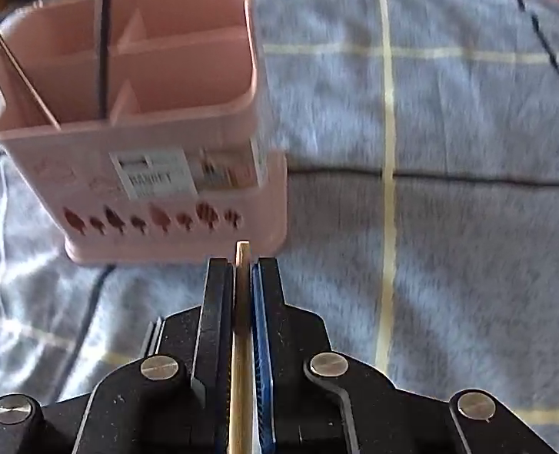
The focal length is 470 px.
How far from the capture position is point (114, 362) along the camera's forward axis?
0.246m

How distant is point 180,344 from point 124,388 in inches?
0.75

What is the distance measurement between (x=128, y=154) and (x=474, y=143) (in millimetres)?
233

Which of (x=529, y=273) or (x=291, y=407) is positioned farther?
(x=529, y=273)

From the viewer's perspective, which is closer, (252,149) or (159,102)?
(252,149)

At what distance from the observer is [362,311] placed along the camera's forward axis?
0.249m

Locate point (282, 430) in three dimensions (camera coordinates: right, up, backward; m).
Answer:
(0.001, -0.034, -0.073)

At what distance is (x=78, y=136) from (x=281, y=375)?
6.84 inches

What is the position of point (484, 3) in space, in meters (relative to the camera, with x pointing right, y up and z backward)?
(0.224, 0.227, -0.429)

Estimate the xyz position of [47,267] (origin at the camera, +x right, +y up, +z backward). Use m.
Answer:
(-0.153, -0.031, -0.288)

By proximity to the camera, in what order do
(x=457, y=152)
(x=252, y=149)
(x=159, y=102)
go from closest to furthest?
(x=252, y=149) → (x=159, y=102) → (x=457, y=152)

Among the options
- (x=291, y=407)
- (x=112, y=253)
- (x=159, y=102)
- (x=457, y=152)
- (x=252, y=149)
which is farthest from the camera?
(x=457, y=152)

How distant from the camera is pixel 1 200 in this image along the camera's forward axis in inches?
13.11

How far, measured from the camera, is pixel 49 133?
208 millimetres

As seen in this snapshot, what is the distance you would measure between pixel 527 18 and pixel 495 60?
9.6 centimetres

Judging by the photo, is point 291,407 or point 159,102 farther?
point 159,102

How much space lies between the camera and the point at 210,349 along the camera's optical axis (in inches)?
3.50

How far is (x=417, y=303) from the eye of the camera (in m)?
0.247

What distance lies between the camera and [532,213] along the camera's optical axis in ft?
0.886

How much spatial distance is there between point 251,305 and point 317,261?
16.1 centimetres

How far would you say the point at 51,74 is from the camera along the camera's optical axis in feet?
0.761

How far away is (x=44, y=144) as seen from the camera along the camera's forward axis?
214 mm

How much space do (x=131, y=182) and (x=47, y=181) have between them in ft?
0.170
